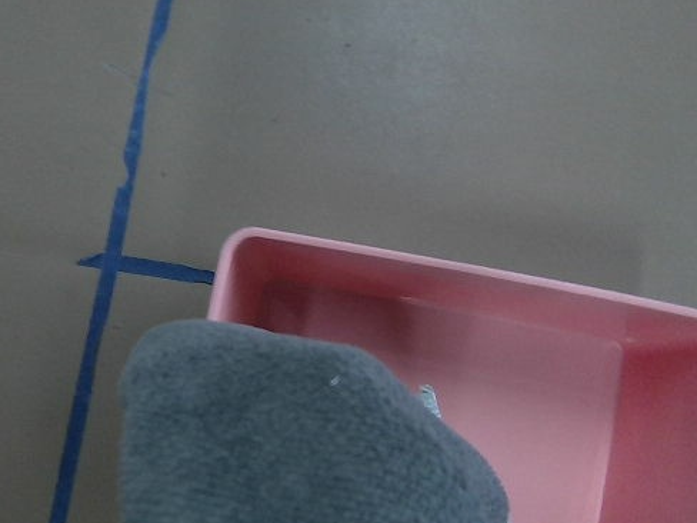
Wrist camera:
> Could you check if the spot at (494, 192) is closer to the camera than 65 centimeters? Reply YES or NO.
YES
> how far away is the spot at (37, 483) from the camera in this shot
37.7 centimeters
> Tell me the distance from the viewpoint to the spot at (226, 122).
40.7 centimeters
> Compute the depth of the spot at (256, 290) in camera coordinates.
36.9 centimeters
> How far are the spot at (372, 166) and the spot at (226, 122) from each other?
9.3 centimeters
> Estimate how far from the lens the spot at (372, 166) is.
40.8 centimeters
> In three-dimensional space, how far apart are the spot at (256, 290) and the spot at (494, 192)?
15.9 centimeters
> is the spot at (582, 452) closer than 64 centimeters to the camera
Reply YES or NO.
YES
